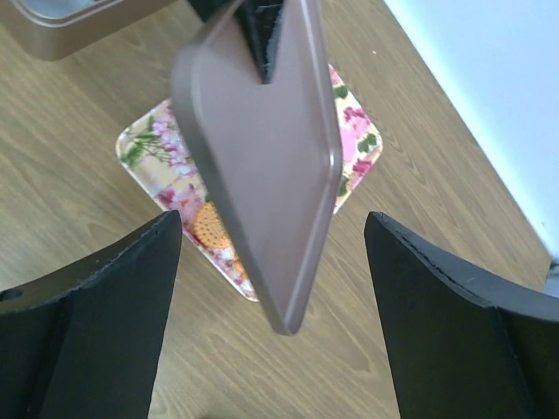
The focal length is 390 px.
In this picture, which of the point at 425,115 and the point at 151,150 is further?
the point at 425,115

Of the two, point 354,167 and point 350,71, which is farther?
point 350,71

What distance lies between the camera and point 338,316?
45.9 cm

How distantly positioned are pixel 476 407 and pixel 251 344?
0.341 m

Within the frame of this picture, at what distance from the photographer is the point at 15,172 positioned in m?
0.322

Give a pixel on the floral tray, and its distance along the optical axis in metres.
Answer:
(357, 142), 0.519 metres

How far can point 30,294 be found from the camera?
72 mm

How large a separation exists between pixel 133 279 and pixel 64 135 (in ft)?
1.008

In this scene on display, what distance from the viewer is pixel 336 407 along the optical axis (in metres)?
0.427

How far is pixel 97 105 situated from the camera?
373 mm

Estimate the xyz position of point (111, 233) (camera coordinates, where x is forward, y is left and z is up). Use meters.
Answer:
(0.349, 0.152, -0.022)

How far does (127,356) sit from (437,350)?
7.7cm

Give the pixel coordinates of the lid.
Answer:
[256,152]

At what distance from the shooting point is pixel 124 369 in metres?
0.100

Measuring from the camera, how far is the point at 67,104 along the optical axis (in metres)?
0.358

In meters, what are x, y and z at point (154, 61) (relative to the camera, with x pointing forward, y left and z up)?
(0.416, 0.134, 0.159)

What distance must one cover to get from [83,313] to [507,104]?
697 millimetres

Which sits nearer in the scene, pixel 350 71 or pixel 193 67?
pixel 193 67

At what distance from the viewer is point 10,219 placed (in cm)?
31.1
